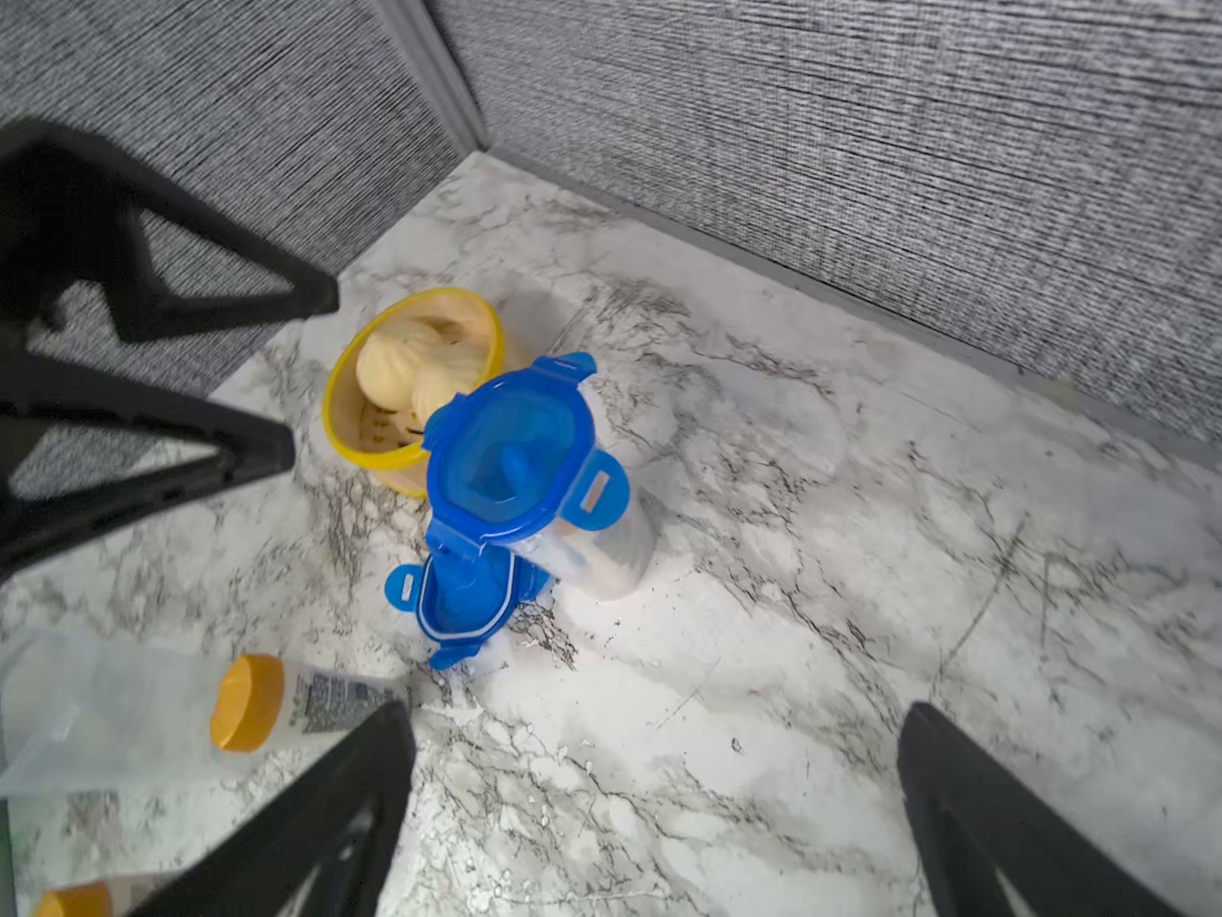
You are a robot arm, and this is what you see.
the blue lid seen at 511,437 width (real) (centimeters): 7.8
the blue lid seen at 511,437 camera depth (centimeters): 24.1
